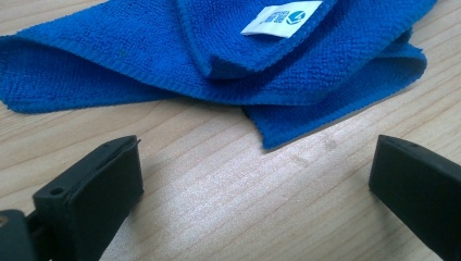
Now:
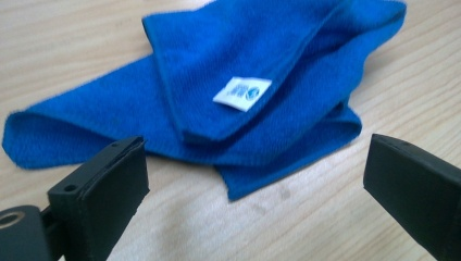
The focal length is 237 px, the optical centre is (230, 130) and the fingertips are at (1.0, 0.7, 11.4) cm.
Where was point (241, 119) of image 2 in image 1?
[284, 46]
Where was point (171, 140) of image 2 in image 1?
[192, 78]
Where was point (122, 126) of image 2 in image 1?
[131, 60]
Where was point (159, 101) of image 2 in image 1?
[175, 34]
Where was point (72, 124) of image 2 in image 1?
[70, 54]
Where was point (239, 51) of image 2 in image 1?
out of view
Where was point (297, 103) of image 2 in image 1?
[355, 28]
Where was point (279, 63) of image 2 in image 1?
out of view
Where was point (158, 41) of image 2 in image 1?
out of view
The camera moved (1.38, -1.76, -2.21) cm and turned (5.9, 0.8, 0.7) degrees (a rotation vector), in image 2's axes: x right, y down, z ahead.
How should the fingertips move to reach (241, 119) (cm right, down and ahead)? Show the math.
In image 1: (284, 46)
Lens distortion: small
Corrected for the turn = (284, 46) rotated by (-5.9, -0.8, -0.7) degrees = (278, 72)
Shift in y = 72 - 119 = -47 px
Pixels from centre = 72 - 130 = -58 px
Depth = (focal length * move down - pixels from centre * move ahead) / shift = (237 * (-1.76) - (-58) * (-2.21)) / (-47) = (-417.12 - 128.18) / (-47) = -545.3 / (-47) = 11.6 cm
Right of the camera = (x - centre x) * depth / focal length = (241 - 230) * 11.6 / 237 = 0.5 cm
Down from the camera = (y - centre y) * depth / focal length = (119 - 130) * 11.6 / 237 = -0.5 cm
Offset = (right, down, depth) - fingertips = (0.5, -0.5, 11.6) - (1.0, 0.7, 11.4) = (-0.5, -1.2, 0.2) cm
Between the fingers? maybe
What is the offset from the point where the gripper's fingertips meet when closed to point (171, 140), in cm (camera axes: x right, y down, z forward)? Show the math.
In image 1: (192, 78)
Lens distortion: small
Corrected for the turn = (192, 78) rotated by (-5.9, -0.8, -0.7) degrees = (189, 103)
Shift in y = 103 - 140 = -37 px
Pixels from centre = 103 - 130 = -27 px
Depth = (focal length * move down - pixels from centre * move ahead) / shift = (237 * (-1.76) - (-27) * (-2.21)) / (-37) = (-417.12 - 59.67) / (-37) = -476.79 / (-37) = 12.9 cm
Right of the camera = (x - centre x) * depth / focal length = (171 - 230) * 12.9 / 237 = -3.2 cm
Down from the camera = (y - centre y) * depth / focal length = (140 - 130) * 12.9 / 237 = 0.5 cm
Offset = (right, down, depth) - fingertips = (-3.2, 0.5, 12.9) - (1.0, 0.7, 11.4) = (-4.2, -0.2, 1.5) cm
Between the fingers? no
